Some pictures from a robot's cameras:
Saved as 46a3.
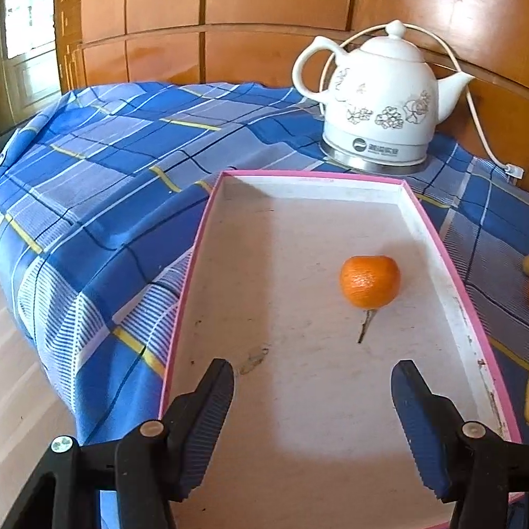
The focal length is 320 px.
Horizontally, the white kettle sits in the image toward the right.
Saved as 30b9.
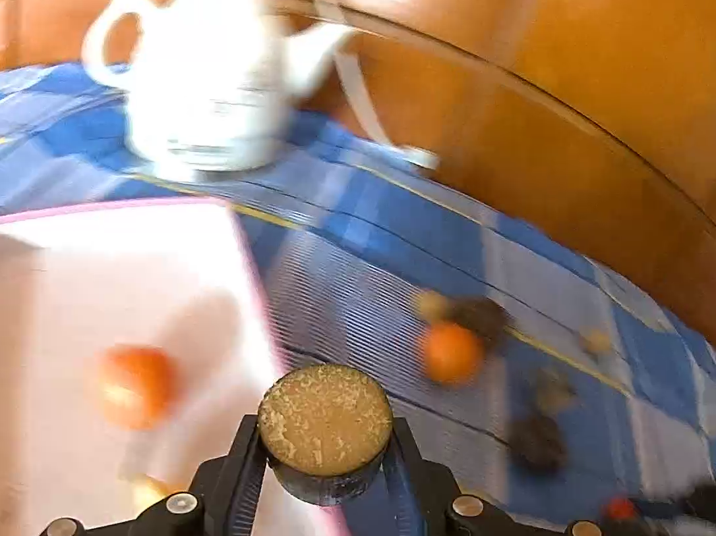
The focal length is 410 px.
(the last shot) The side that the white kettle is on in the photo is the left.
